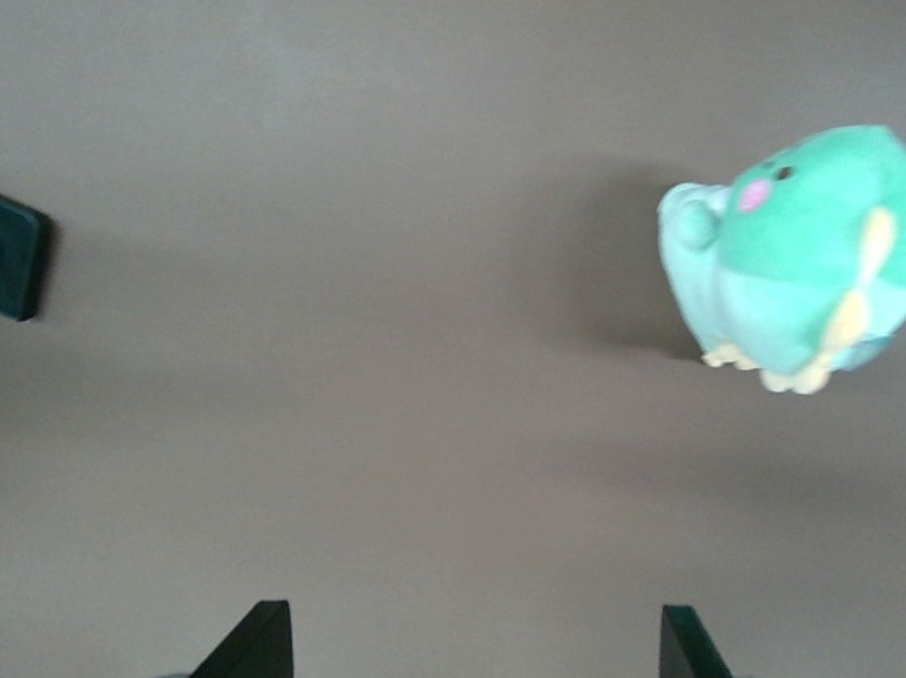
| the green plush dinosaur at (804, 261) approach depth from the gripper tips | 143 millimeters |
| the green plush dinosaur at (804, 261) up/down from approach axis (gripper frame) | up: 105 millimeters |
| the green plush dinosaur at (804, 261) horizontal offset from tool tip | right: 144 millimeters |
